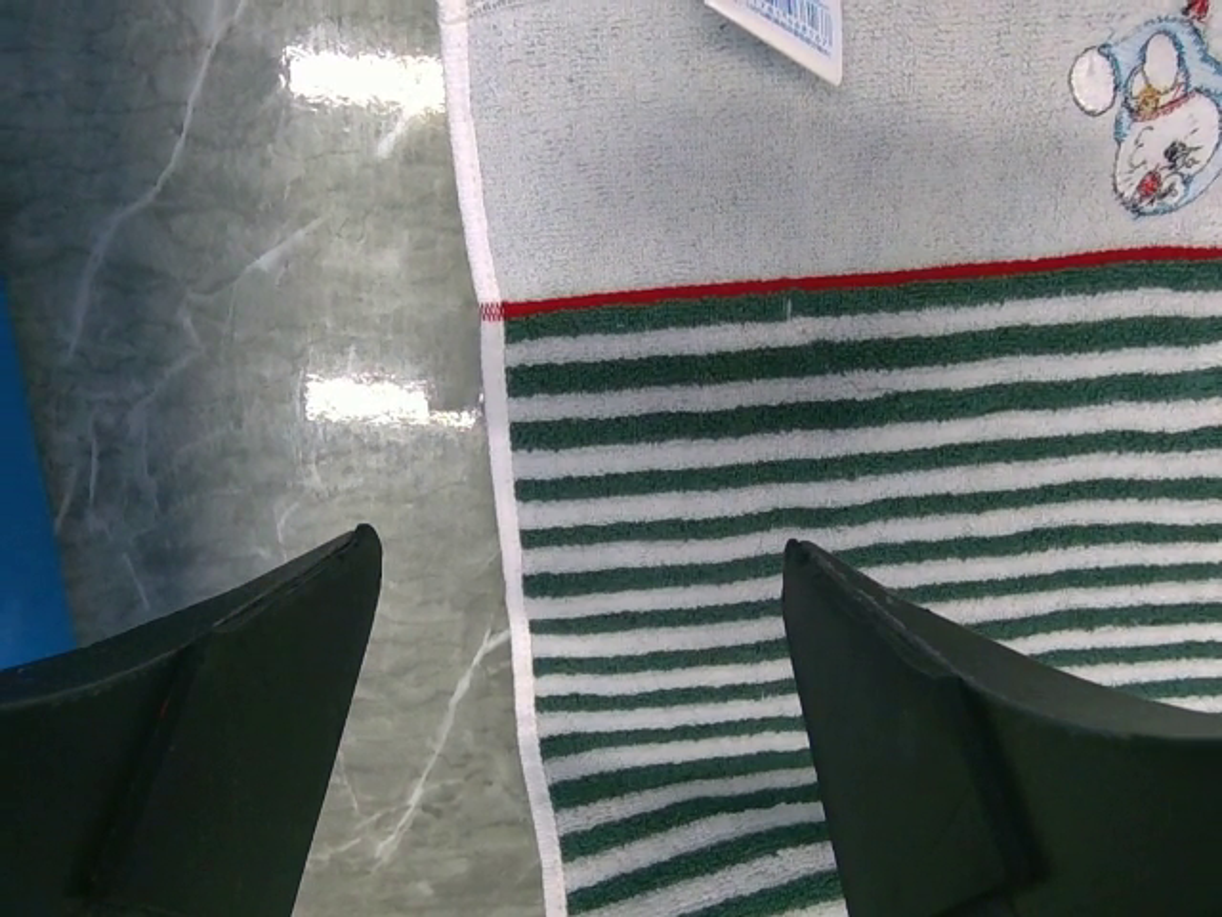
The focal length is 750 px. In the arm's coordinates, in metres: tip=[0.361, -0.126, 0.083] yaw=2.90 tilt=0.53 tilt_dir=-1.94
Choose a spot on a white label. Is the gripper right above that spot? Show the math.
White label: at (804, 29)
Where the gripper would land: (571, 439)
Gap right in the picture ≈ 0.057 m
Gap up in the picture ≈ 0.105 m
Picture right, in the arm's axes = (cos(yaw), sin(yaw)) = (cos(2.90), sin(2.90)) = (-0.971, 0.239)
Picture up, in the arm's axes = (-sin(yaw), cos(yaw)) = (-0.239, -0.971)
Move = gap right × picture right + gap up × picture up = 0.057 × (-0.971, 0.239) + 0.105 × (-0.239, -0.971) = (-0.080, -0.088) m
Goal = tip + move = (0.361, -0.126) + (-0.080, -0.088) = (0.281, -0.214) m
Length of the move = √((-0.080)² + (-0.088)²) = 0.119 m
Lined up (within 0.02 m)? 0.119 ≥ 0.02, so no
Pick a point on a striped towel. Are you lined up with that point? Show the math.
Striped towel: at (957, 402)
Where the gripper would land: (571, 439)
Gap right in the picture ≈ 0.112 m
Gap up in the picture ≈ 0.011 m
Picture right, in the arm's axes = (cos(yaw), sin(yaw)) = (cos(2.90), sin(2.90)) = (-0.971, 0.239)
Picture up, in the arm's axes = (-sin(yaw), cos(yaw)) = (-0.239, -0.971)
Move = gap right × picture right + gap up × picture up = 0.112 × (-0.971, 0.239) + 0.011 × (-0.239, -0.971) = (-0.111, 0.016) m
Goal = tip + move = (0.361, -0.126) + (-0.111, 0.016) = (0.250, -0.110) m
Length of the move = √((-0.111)² + 0.016²) = 0.112 m
Lined up (within 0.02 m)? 0.112 ≥ 0.02, so no
